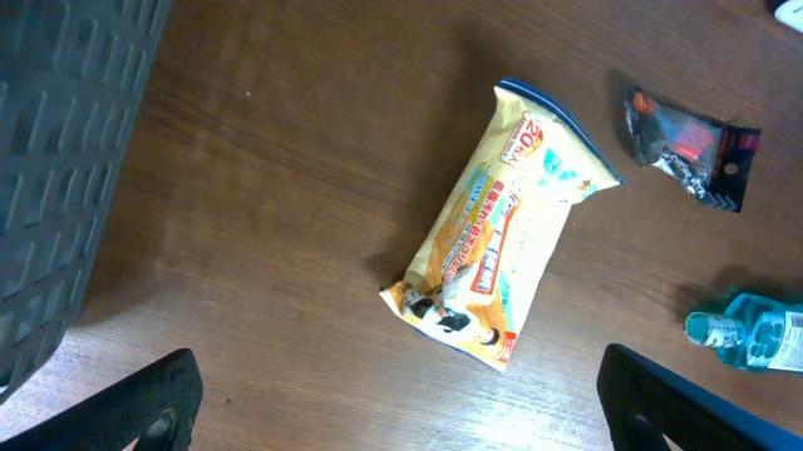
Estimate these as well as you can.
the blue bottle near (x=754, y=333) left/right from fingers:
32.1 cm to the right.
the orange-and-yellow packet near (x=464, y=293) left/right from fingers:
4.5 cm to the right.
the orange-and-yellow packet near (x=464, y=293) range from camera:
29.7 cm.
tool tip to the blue bottle near (x=754, y=333) along axis:
21.7 cm.
